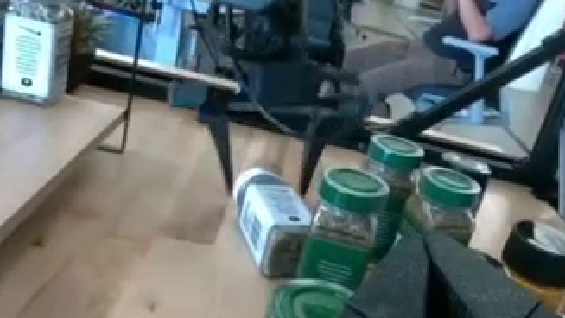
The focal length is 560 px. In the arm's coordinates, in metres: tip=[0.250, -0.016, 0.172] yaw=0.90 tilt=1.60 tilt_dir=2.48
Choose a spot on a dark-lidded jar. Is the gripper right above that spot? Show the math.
Dark-lidded jar: at (337, 251)
Going straight down, the gripper lands: below the picture
Gap right in the picture: about -0.001 m
Gap up in the picture: about 0.221 m
Picture right, in the arm's axes = (cos(yaw), sin(yaw)) = (cos(0.90), sin(0.90)) = (0.622, 0.783)
Picture up, in the arm's axes = (-sin(yaw), cos(yaw)) = (-0.783, 0.622)
Move = gap right * picture right + gap up * picture up = -0.001 * (0.622, 0.783) + 0.221 * (-0.783, 0.622) = (-0.174, 0.137) m
New position = tip + move = (0.250, -0.016) + (-0.174, 0.137) = (0.076, 0.121) m
Length of the move = sqrt((-0.174)^2 + 0.137^2) = 0.221 m
Lined up (within 0.02 m)? 0.221 >= 0.02, so no
